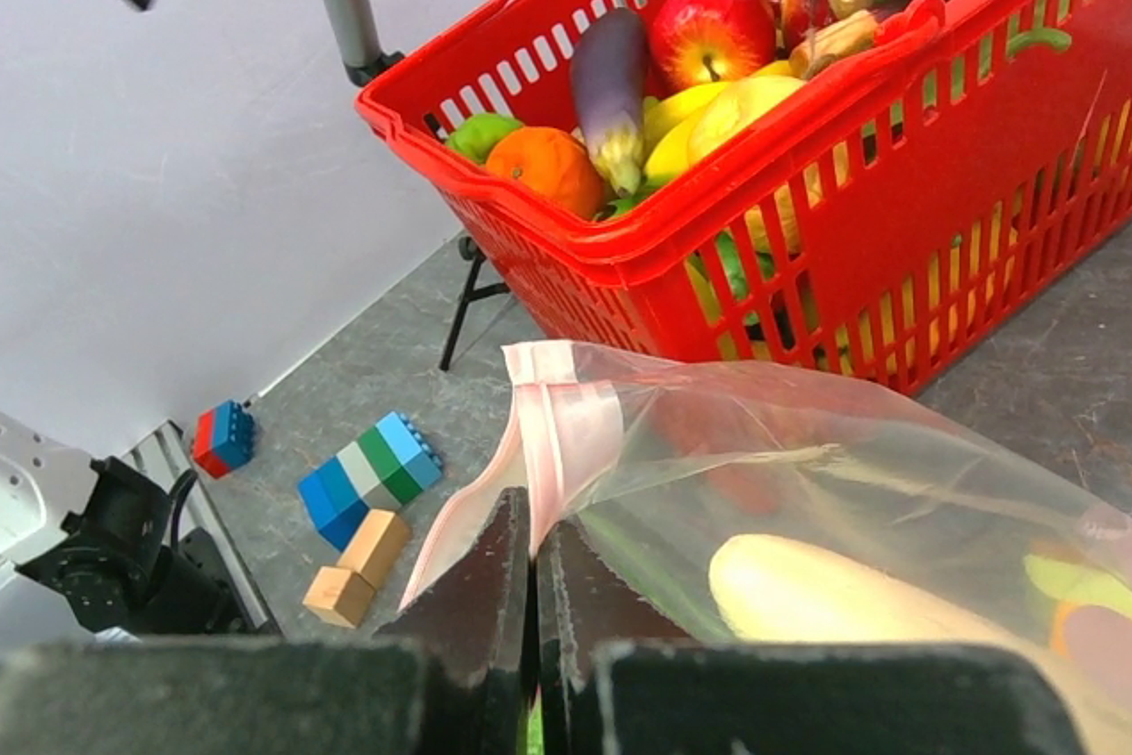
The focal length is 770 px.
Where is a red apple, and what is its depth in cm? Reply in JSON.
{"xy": [711, 25], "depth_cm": 45.6}
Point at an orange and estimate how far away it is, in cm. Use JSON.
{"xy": [538, 155], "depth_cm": 42.5}
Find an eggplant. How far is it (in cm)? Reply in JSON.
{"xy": [611, 47], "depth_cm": 46.3}
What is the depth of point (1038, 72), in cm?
33.8
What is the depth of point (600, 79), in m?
0.442
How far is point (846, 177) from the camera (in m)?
0.319
